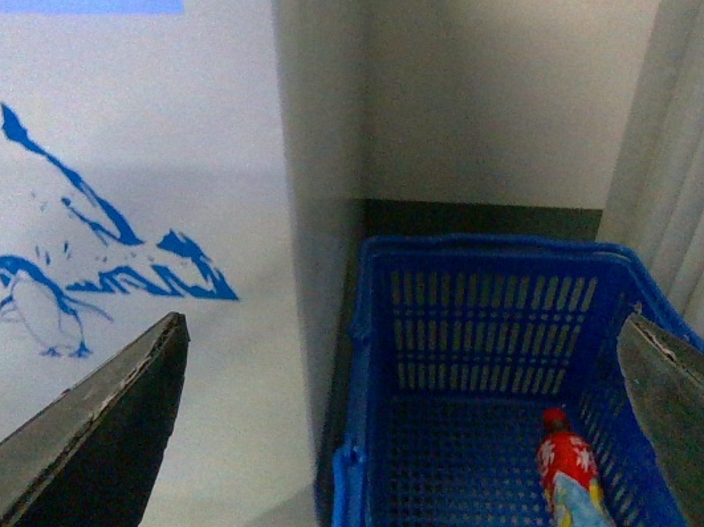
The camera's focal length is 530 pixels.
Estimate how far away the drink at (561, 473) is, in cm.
61.7
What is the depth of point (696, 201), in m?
0.61
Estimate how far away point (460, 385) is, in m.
0.74
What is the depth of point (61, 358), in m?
0.38
